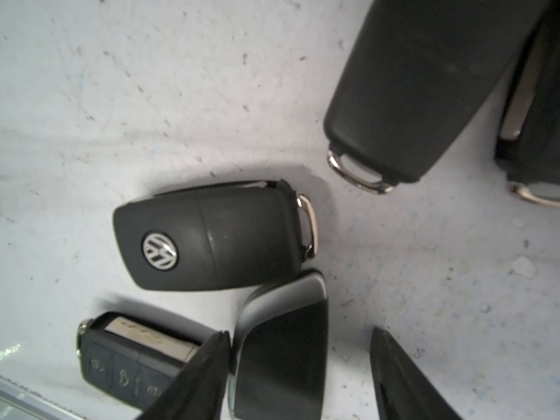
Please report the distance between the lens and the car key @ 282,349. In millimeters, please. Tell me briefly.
Around 83 millimeters.
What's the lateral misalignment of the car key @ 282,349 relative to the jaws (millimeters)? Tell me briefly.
Should be 8 millimeters left.
